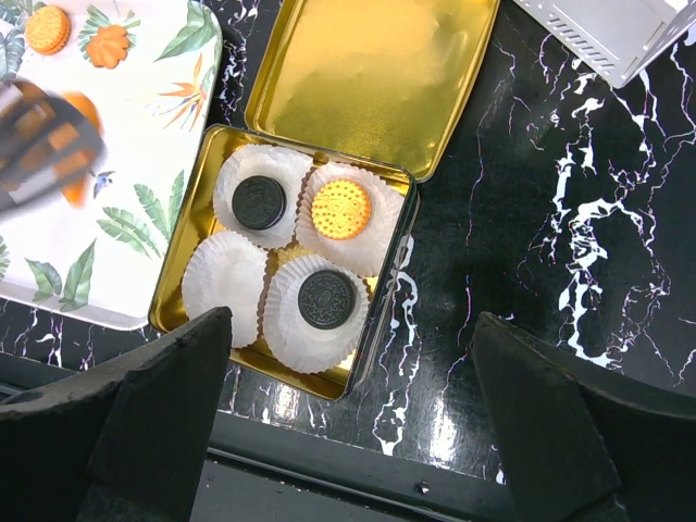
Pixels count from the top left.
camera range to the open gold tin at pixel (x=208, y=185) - 35.0 centimetres.
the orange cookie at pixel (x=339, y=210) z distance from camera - 33.4 centimetres.
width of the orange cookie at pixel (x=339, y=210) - 4.8 centimetres.
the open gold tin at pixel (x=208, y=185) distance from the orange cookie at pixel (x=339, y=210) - 11.3 centimetres.
